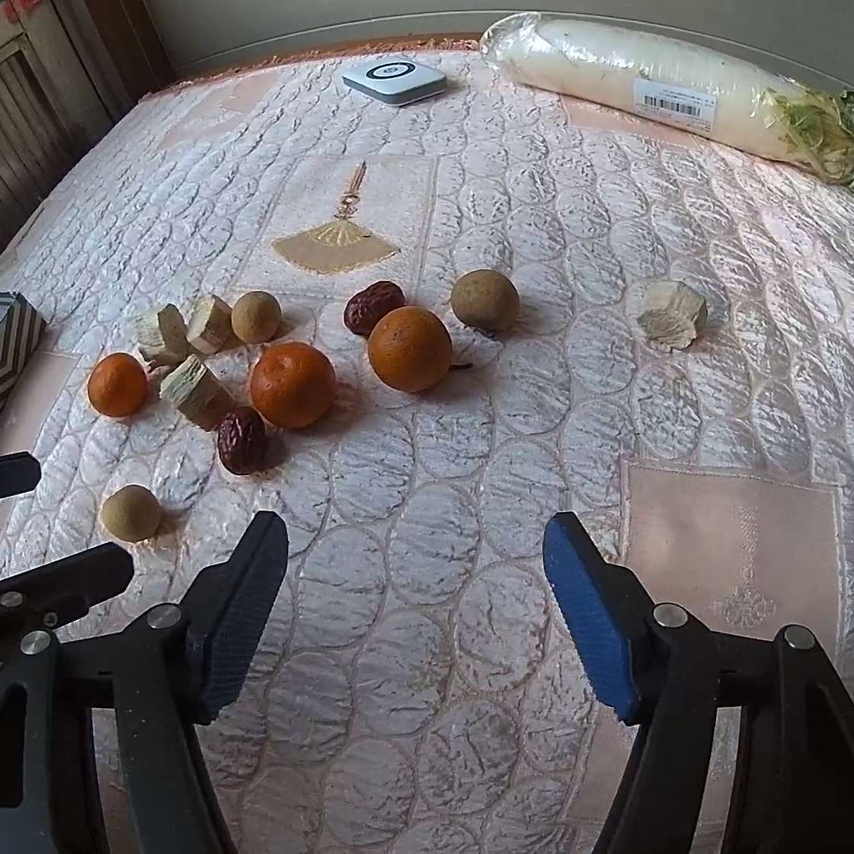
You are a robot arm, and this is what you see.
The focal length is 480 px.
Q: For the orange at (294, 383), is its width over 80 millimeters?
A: no
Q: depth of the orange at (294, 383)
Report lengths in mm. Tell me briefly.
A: Somewhere near 174 millimeters.
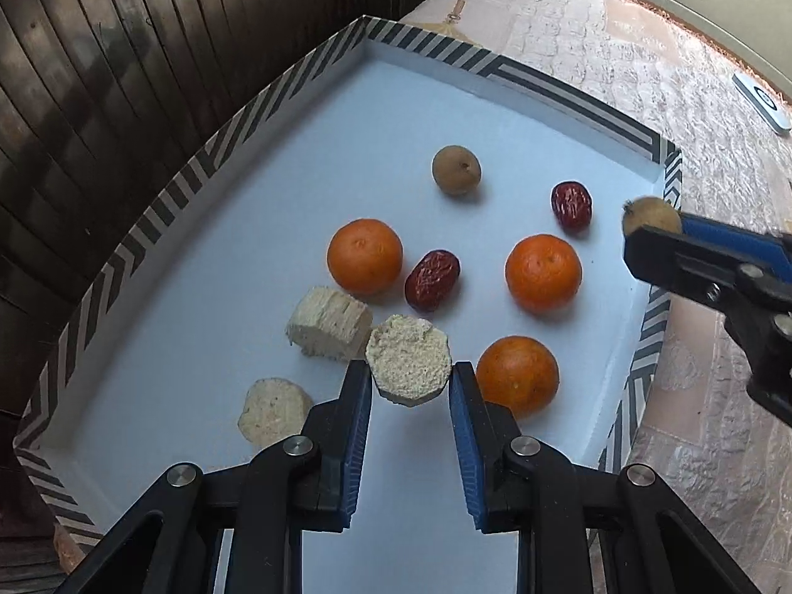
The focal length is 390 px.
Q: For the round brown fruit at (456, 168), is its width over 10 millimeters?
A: yes
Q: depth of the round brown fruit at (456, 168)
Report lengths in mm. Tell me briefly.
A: Somewhere near 178 millimeters.
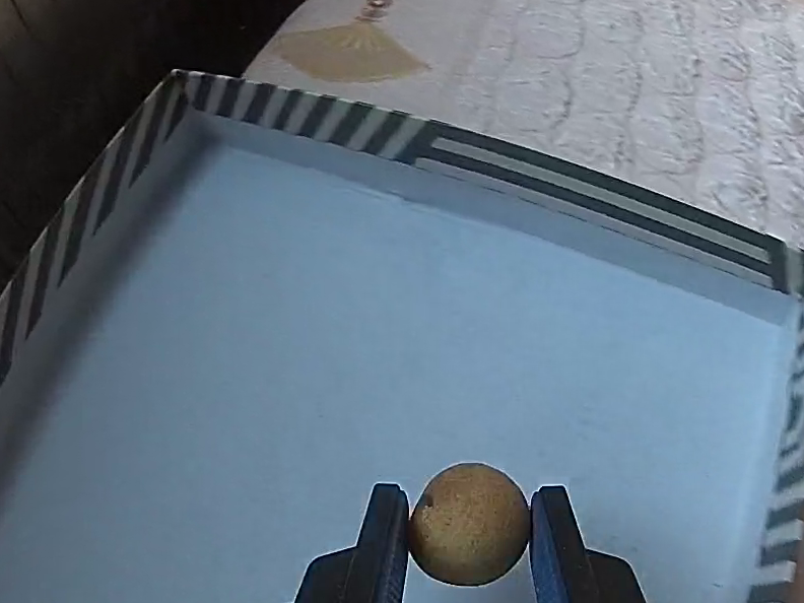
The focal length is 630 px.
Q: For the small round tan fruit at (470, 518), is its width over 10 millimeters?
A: yes
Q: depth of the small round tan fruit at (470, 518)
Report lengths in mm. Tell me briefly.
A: Somewhere near 113 millimeters.
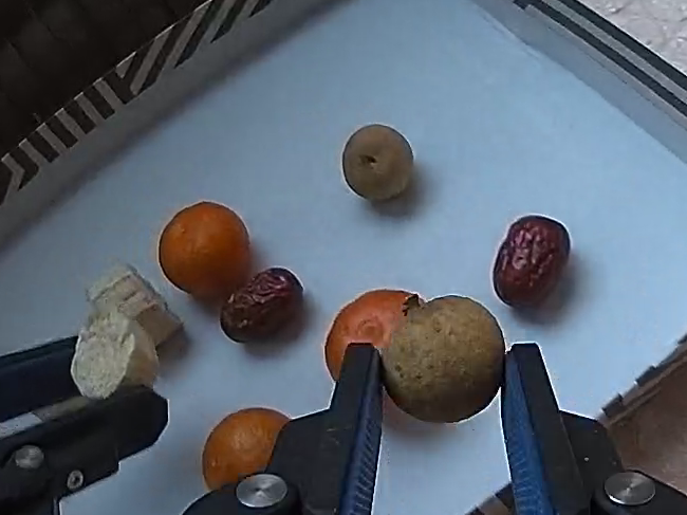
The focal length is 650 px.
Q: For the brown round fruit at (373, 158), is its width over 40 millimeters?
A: no
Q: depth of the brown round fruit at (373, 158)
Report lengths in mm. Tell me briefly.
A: Somewhere near 208 millimeters.
